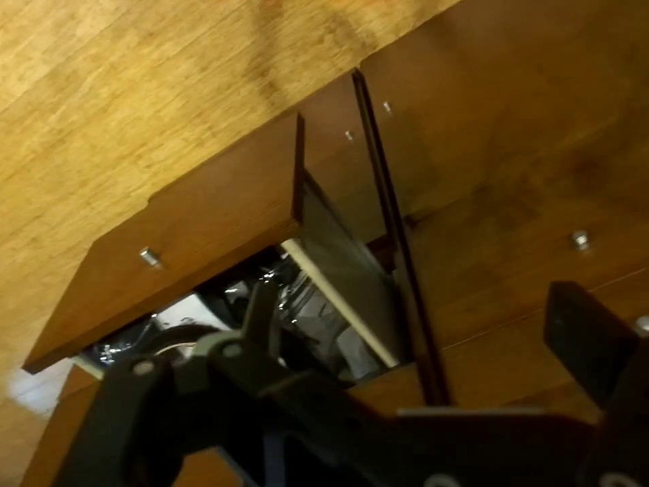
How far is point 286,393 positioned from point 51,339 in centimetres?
52.6

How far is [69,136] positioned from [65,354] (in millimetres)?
1134

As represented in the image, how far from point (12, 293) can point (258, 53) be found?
1.29 meters

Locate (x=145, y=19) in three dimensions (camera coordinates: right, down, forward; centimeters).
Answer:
(-45.1, -56.6, 125.4)

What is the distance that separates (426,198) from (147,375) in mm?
626

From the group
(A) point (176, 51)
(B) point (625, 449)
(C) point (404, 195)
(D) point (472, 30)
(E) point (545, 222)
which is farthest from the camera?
(A) point (176, 51)

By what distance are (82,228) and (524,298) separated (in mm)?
1528

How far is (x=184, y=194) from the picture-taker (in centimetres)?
60.9

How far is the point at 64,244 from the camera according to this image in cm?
167.9

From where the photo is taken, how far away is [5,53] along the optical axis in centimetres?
130.0

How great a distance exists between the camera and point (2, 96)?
53.81 inches

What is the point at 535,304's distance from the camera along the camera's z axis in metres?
0.48

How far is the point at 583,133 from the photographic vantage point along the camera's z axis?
0.62 metres

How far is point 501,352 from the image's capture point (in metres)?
0.46

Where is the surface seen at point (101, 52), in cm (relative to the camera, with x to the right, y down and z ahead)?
(-58.6, -50.2, 130.2)

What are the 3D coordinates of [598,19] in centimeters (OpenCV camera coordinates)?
(43.7, -35.7, 80.0)

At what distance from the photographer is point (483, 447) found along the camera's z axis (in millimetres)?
87

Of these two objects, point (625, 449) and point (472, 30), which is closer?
point (625, 449)

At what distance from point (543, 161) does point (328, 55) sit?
831 mm

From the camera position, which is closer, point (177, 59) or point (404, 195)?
point (404, 195)

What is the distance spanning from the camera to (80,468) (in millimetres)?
81

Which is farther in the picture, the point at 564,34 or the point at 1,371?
the point at 1,371

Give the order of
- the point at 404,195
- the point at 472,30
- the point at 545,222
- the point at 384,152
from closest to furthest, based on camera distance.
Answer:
the point at 545,222
the point at 404,195
the point at 384,152
the point at 472,30
